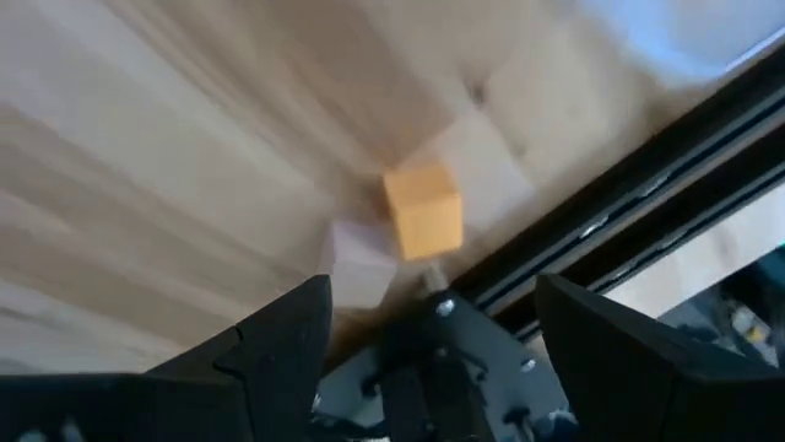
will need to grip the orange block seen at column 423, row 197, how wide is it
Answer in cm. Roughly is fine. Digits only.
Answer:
3
